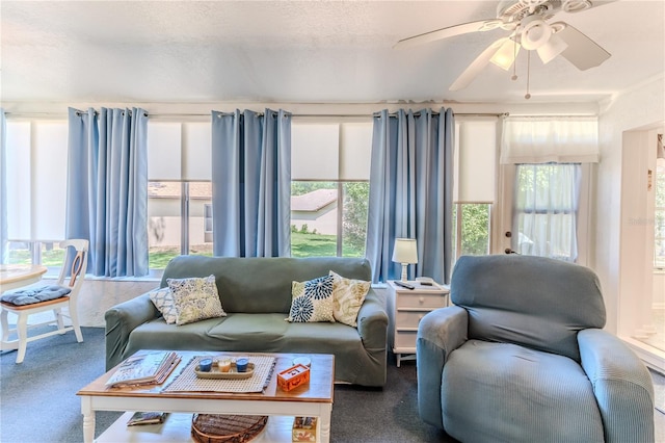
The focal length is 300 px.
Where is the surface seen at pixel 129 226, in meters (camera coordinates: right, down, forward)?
(-2.13, 0.05, 3.19)

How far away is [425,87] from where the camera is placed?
9.33 ft

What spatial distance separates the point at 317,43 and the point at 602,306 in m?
2.48

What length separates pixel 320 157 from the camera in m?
3.33

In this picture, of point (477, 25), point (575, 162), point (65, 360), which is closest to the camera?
point (477, 25)

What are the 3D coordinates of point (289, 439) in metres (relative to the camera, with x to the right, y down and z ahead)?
(-0.21, 1.07, 1.49)

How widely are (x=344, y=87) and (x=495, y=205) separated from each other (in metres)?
2.01

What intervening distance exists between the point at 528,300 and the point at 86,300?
419 cm

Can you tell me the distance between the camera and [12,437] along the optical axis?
1735 mm

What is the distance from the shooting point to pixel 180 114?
332 cm

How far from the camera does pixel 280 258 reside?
2941 mm

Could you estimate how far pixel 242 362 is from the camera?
1.66 metres

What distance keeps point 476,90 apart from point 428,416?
2782 millimetres

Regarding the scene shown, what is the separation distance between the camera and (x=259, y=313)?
271cm

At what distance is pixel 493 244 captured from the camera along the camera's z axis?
10.8ft

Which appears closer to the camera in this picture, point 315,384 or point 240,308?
point 315,384

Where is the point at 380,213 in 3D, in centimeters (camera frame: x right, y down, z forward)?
(50, -8, 315)

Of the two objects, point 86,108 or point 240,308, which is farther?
point 86,108

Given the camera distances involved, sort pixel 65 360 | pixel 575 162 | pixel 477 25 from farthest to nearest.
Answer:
pixel 575 162, pixel 65 360, pixel 477 25

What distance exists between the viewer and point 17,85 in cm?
291

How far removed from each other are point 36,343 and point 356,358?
3087mm

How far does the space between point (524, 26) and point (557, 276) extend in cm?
150
